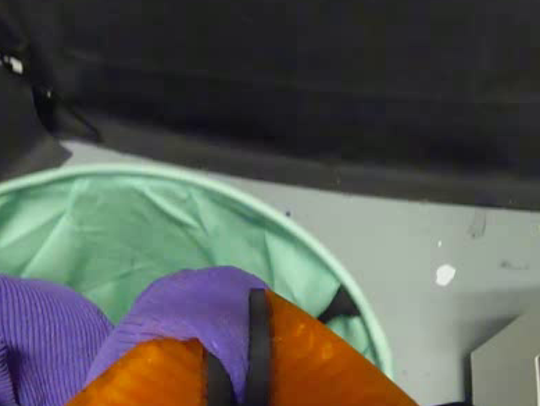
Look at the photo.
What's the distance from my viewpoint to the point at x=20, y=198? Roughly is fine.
Approx. 14 in.
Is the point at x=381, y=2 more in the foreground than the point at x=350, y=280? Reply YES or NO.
NO.
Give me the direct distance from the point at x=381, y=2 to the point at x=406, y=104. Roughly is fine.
Approx. 10 in.
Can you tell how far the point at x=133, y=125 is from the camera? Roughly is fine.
Approx. 41 in.
